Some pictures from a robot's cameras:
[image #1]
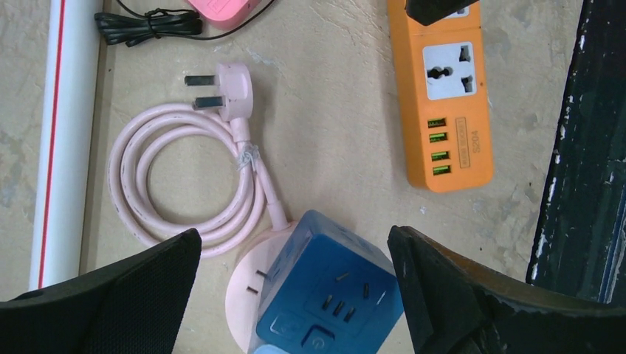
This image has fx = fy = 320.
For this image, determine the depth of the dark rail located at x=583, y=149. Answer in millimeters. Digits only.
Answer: 246
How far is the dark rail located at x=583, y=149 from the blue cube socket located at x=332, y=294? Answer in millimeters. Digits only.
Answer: 237
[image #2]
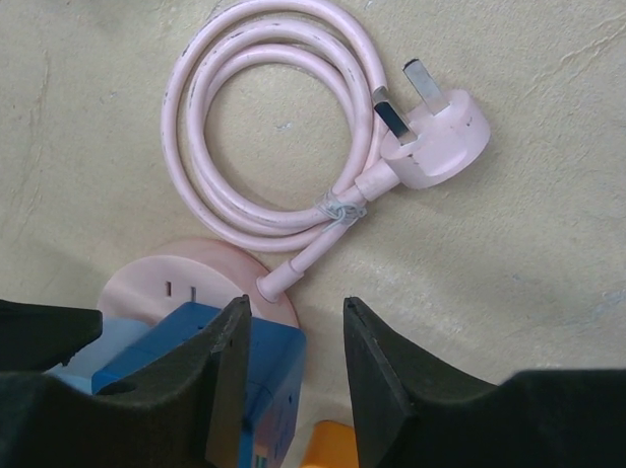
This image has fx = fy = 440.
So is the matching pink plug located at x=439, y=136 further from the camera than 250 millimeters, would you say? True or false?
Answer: False
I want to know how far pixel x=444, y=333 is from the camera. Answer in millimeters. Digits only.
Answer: 198
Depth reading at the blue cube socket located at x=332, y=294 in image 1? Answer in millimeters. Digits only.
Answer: 149
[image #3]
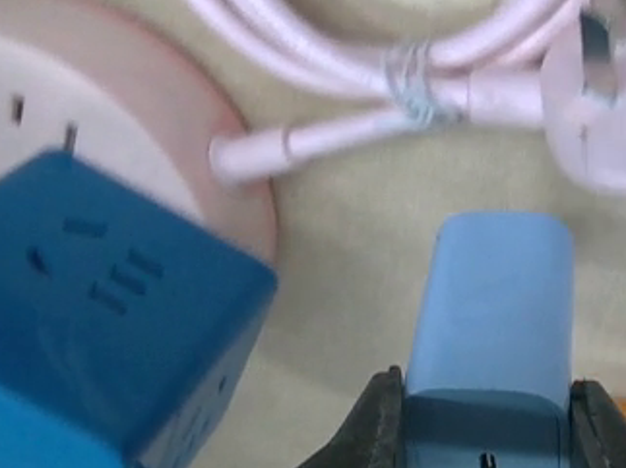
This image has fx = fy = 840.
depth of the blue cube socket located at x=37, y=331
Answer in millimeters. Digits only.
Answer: 162
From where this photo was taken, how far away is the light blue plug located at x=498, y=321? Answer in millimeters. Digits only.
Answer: 138
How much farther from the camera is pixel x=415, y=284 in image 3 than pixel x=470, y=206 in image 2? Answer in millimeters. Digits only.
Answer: 35
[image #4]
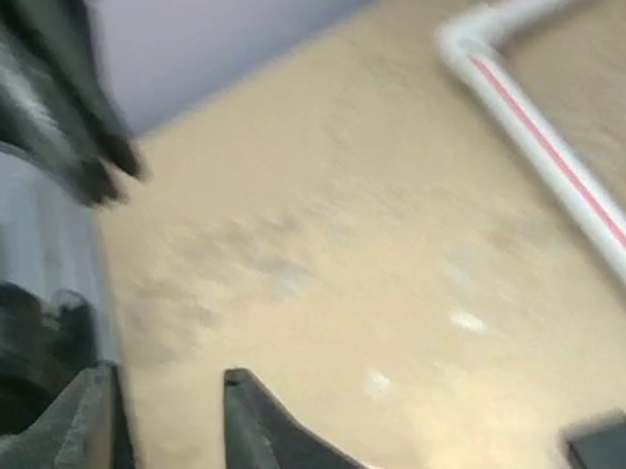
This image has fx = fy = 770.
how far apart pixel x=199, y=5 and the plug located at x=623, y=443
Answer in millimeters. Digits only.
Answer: 485
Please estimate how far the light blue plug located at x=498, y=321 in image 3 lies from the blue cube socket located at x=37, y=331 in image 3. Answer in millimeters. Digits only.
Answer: 82
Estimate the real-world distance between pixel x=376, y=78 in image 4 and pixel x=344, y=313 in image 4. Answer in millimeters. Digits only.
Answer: 213
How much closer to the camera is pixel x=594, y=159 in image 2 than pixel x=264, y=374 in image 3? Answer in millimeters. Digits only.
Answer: 90
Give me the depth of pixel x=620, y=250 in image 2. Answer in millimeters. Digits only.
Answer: 170
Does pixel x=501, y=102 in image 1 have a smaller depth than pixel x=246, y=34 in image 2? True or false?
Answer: False
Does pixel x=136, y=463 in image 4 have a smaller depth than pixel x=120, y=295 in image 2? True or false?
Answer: False
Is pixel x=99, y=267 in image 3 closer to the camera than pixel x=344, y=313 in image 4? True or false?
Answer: True
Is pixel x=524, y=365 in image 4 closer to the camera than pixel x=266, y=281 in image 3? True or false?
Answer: False
